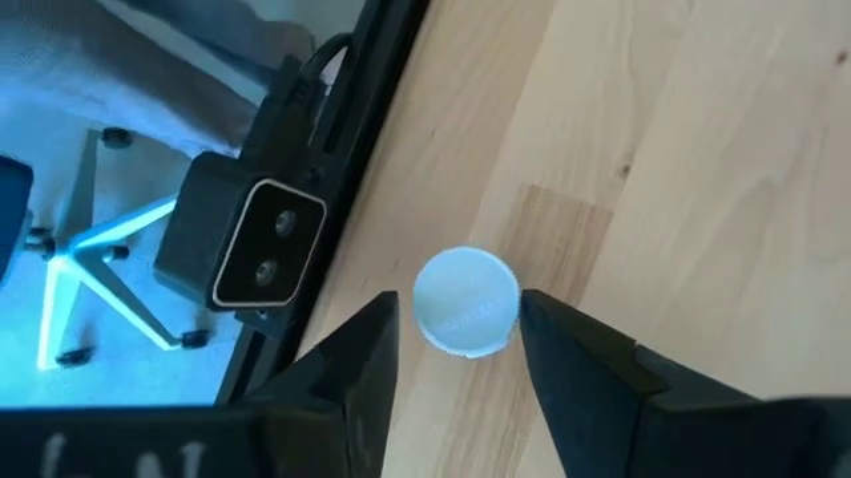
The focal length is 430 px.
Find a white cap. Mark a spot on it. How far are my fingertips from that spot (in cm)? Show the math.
Where the fingertips would meet: at (463, 311), depth ≈ 10.9 cm
White cap: at (466, 304), depth ≈ 10.6 cm
Ahead = object depth - fingertip depth = 10.6 - 10.9 = -0.3 cm
Right of the fingertips ≈ 0.0 cm
Down from the fingertips ≈ -0.2 cm
Total distance = sqrt(ahead^2 + right^2 + down^2) = sqrt((-0.3)^2 + 0.0^2 + (-0.2)^2) = 0.4 cm
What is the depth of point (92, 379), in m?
1.145
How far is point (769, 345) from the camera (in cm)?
14.1
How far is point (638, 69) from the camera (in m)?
0.159
